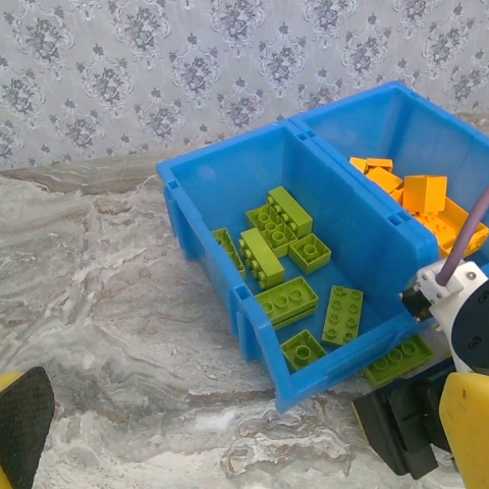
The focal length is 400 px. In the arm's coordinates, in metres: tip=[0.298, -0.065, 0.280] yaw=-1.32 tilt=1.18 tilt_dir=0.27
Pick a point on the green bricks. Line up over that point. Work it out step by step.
Green bricks: pixel (278, 240)
Where the gripper would land: below the image
Offset right in the image: about 0.031 m
Offset up in the image: about 0.258 m
Image right, in the arm's axes = (cos(yaw), sin(yaw)) = (cos(-1.32), sin(-1.32)) = (0.248, -0.969)
Image up, in the arm's axes = (-sin(yaw), cos(yaw)) = (0.969, 0.248)
Move = offset right * image right + offset up * image up = 0.031 * (0.248, -0.969) + 0.258 * (0.969, 0.248) = (0.258, 0.034) m
Goal = tip + move = (0.298, -0.065) + (0.258, 0.034) = (0.556, -0.031) m
Distance to move = sqrt(0.258^2 + 0.034^2) = 0.260 m
Already lined up (within 0.02 m)? 0.260 >= 0.02, so no
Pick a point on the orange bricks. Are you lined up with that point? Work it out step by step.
Orange bricks: pixel (420, 199)
Where the gripper would land: below the image
Offset right in the image: about 0.192 m
Offset up in the image: about 0.302 m
Image right, in the arm's axes = (cos(yaw), sin(yaw)) = (cos(-1.32), sin(-1.32)) = (0.248, -0.969)
Image up, in the arm's axes = (-sin(yaw), cos(yaw)) = (0.969, 0.248)
Move = offset right * image right + offset up * image up = 0.192 * (0.248, -0.969) + 0.302 * (0.969, 0.248) = (0.340, -0.111) m
Goal = tip + move = (0.298, -0.065) + (0.340, -0.111) = (0.638, -0.176) m
Distance to move = sqrt(0.340^2 + (-0.111)^2) = 0.358 m
Lined up (within 0.02 m)? 0.358 >= 0.02, so no
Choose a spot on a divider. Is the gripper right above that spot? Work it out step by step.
Divider: pixel (354, 195)
Where the gripper would land: below the image
Offset right in the image: about 0.095 m
Offset up in the image: about 0.239 m
Image right, in the arm's axes = (cos(yaw), sin(yaw)) = (cos(-1.32), sin(-1.32)) = (0.248, -0.969)
Image up, in the arm's axes = (-sin(yaw), cos(yaw)) = (0.969, 0.248)
Move = offset right * image right + offset up * image up = 0.095 * (0.248, -0.969) + 0.239 * (0.969, 0.248) = (0.255, -0.033) m
Goal = tip + move = (0.298, -0.065) + (0.255, -0.033) = (0.553, -0.098) m
Distance to move = sqrt(0.255^2 + (-0.033)^2) = 0.257 m
Lined up (within 0.02 m)? 0.257 >= 0.02, so no
